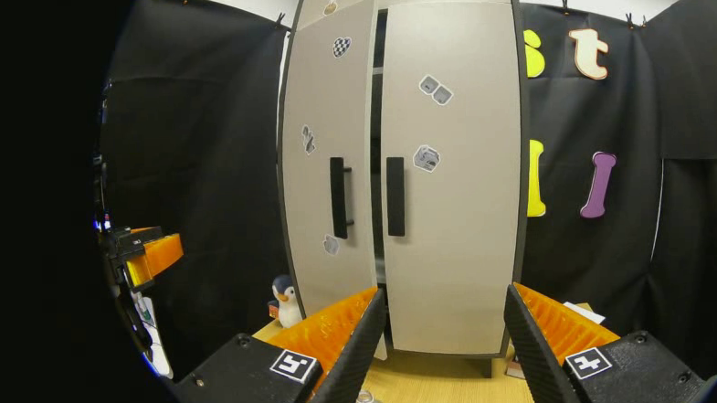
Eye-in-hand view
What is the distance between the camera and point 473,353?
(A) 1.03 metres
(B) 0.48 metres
B
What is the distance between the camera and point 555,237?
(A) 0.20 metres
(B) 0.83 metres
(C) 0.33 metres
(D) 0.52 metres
B
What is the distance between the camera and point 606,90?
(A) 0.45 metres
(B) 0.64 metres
B
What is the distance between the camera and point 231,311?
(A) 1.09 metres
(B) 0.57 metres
A
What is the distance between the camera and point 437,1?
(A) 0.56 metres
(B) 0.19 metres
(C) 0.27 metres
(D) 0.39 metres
D
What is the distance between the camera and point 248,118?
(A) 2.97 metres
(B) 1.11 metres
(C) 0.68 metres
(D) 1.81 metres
B
